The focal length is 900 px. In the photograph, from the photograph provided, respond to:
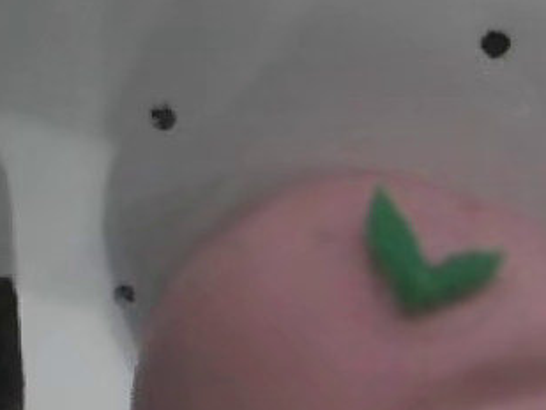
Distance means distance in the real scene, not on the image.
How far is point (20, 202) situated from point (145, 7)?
3.4cm

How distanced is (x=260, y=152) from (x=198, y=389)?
1.33 inches

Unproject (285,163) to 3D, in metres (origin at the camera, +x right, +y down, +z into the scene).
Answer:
(0.002, -0.006, 0.127)

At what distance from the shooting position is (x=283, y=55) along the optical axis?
122 millimetres

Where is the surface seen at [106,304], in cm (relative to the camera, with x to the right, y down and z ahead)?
(-2.4, 1.4, 13.8)

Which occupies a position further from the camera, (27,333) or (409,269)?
(27,333)

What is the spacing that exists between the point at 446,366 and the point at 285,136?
4.0cm

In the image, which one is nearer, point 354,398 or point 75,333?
point 354,398

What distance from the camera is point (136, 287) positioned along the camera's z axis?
0.445 ft

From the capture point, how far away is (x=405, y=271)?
0.357 ft

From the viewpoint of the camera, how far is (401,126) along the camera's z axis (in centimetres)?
12.4

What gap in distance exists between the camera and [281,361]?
10.5 cm

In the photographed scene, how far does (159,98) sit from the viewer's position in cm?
12.5

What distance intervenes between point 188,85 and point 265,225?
0.073 feet

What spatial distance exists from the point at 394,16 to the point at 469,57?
0.46 inches

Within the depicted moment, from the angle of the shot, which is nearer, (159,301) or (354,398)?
(354,398)

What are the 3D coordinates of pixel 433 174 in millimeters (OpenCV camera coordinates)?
(22, -4, 125)

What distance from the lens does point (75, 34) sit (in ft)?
0.406

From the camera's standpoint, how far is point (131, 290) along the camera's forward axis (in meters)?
0.137

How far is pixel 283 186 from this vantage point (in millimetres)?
128

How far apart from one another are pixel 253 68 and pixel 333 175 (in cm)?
1.8
